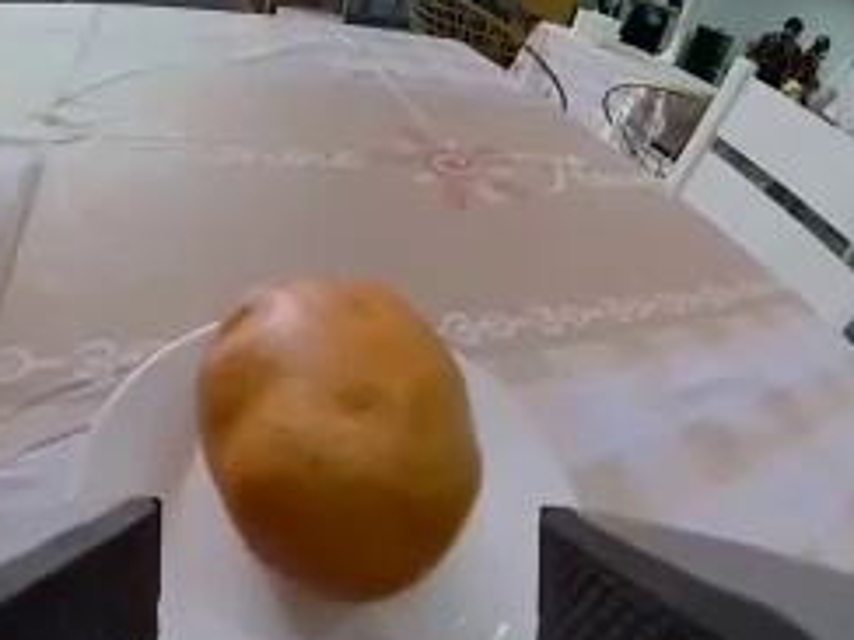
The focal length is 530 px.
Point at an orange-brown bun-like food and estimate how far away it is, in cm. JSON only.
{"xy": [334, 407], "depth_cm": 10.5}
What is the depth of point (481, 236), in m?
0.296
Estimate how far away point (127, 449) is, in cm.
14.3
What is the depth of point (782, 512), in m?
0.173
